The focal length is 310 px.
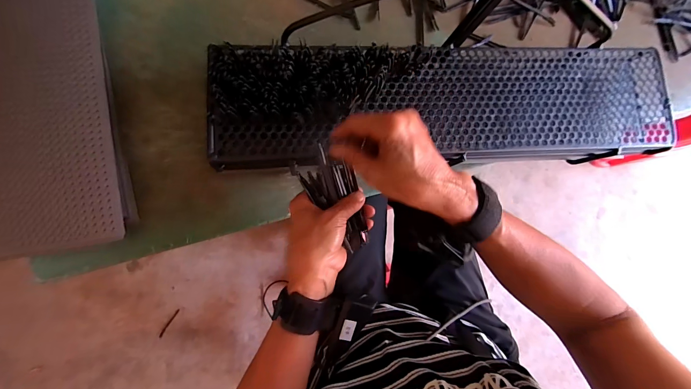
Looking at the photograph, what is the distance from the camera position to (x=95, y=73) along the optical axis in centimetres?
38.7

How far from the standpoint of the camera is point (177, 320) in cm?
93.3

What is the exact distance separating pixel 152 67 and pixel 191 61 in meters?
0.05

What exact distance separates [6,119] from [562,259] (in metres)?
0.61

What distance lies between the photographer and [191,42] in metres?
0.45

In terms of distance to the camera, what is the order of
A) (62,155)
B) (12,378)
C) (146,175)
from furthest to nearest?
(12,378) > (146,175) > (62,155)

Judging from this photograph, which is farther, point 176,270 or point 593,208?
point 593,208

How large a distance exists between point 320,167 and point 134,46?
33.3 centimetres

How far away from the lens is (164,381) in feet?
2.96

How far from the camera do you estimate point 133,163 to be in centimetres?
41.9

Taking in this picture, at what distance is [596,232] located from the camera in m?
1.07

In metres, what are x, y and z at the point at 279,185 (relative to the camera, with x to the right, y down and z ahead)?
(-0.093, -0.013, 0.440)

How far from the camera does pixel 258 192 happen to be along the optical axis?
1.425 ft

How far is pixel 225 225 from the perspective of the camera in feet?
1.39

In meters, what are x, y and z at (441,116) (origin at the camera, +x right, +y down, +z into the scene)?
(0.121, -0.098, 0.390)

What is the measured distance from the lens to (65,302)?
88.2cm

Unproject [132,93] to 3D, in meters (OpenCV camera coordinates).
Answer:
(-0.296, -0.140, 0.428)

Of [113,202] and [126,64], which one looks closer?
[113,202]

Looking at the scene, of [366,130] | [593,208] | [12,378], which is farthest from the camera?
[593,208]

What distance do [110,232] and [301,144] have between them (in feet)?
0.84

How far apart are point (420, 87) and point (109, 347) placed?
1081mm

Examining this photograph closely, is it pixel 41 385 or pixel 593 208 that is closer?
pixel 41 385

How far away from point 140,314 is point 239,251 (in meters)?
0.33
